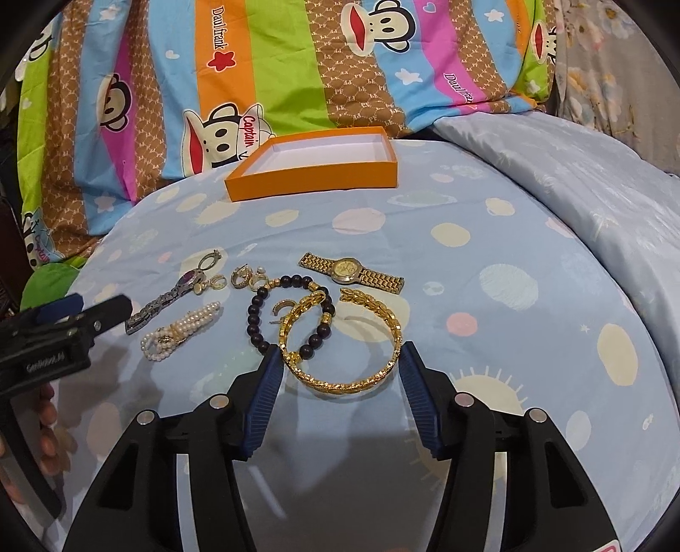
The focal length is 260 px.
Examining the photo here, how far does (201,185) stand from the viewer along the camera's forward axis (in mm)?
382

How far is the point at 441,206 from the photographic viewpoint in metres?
0.247

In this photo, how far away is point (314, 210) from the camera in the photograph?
0.859 feet

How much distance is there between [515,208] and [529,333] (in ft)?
0.548

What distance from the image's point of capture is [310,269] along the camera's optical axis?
199 mm

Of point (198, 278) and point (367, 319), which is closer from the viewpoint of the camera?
point (367, 319)

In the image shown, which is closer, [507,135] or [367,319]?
[367,319]

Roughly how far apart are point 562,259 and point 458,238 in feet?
0.344

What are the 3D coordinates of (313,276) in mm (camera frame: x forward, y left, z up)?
(192, 19, -1)

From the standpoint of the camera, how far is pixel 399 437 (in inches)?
4.20

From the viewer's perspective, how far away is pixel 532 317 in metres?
0.141

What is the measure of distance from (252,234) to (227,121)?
39.8 centimetres

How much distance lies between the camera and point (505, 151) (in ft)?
0.956

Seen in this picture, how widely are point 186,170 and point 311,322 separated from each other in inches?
20.54

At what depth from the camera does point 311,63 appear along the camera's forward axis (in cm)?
44.4

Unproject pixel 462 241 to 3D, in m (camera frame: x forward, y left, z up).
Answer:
(0.204, -0.103, 0.030)

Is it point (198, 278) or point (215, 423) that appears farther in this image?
point (198, 278)
